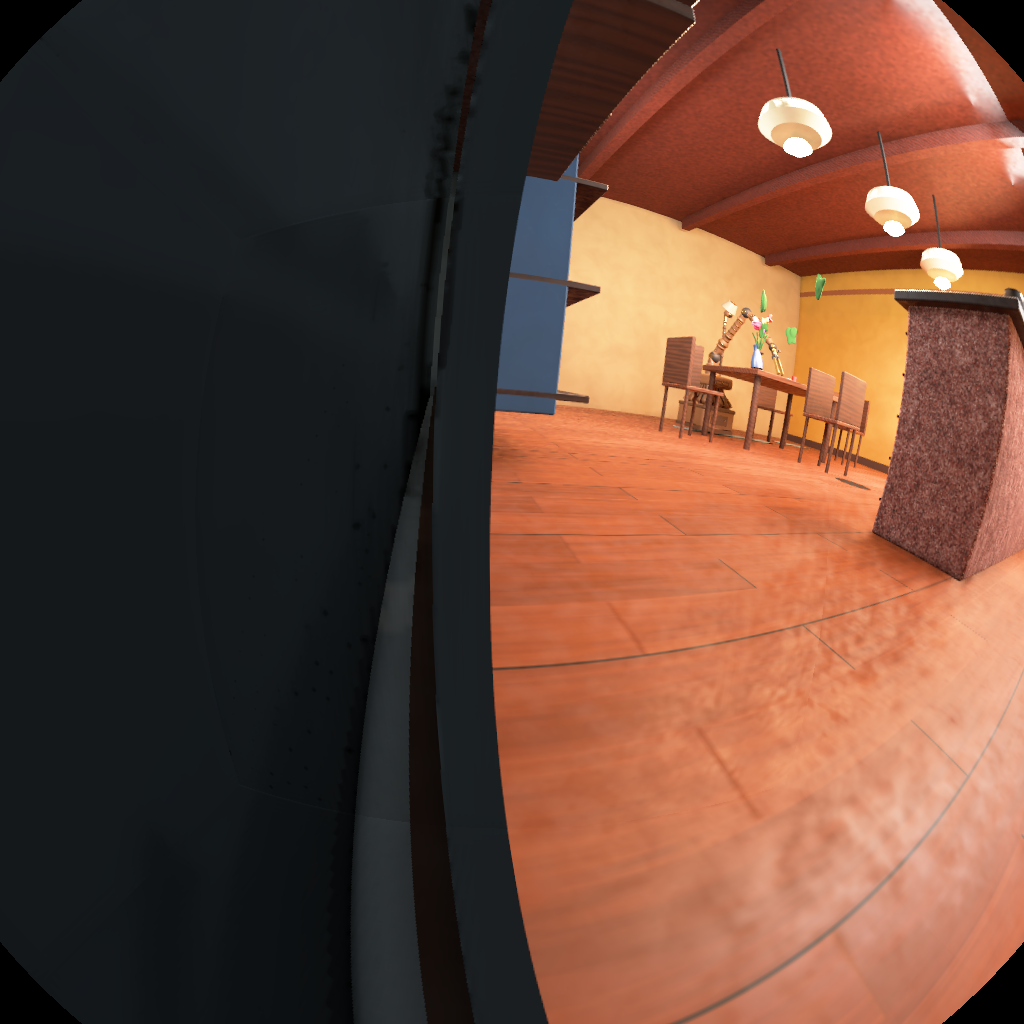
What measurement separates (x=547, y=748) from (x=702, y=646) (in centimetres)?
32.2

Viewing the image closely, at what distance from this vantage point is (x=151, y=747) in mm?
61

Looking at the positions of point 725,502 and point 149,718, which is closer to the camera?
point 149,718

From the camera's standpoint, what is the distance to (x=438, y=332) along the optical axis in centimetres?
506.7

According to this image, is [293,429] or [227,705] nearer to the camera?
[227,705]

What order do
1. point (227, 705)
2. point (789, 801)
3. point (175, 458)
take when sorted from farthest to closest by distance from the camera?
point (789, 801)
point (227, 705)
point (175, 458)

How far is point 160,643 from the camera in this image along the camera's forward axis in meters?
0.075

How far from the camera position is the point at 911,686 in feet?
1.324

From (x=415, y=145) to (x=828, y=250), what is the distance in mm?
6957

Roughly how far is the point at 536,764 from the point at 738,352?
24.500ft

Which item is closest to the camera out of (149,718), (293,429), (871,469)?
(149,718)

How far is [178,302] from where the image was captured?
0.242 ft

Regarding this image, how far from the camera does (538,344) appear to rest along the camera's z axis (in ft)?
4.550

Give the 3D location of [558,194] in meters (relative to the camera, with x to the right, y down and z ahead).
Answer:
(0.176, -1.198, 1.186)

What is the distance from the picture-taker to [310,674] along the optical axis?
0.215 m

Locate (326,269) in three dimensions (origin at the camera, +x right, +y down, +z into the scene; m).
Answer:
(-0.117, -0.153, 0.203)

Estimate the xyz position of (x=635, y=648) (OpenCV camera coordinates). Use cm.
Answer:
(18.3, 20.2, 55.4)

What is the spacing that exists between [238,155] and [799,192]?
598.0 centimetres

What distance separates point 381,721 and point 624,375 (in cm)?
611.6

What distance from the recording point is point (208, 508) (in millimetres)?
107

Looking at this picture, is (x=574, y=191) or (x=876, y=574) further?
(x=574, y=191)

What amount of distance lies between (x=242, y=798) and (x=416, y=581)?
0.337 m

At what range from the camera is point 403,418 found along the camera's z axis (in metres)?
0.959
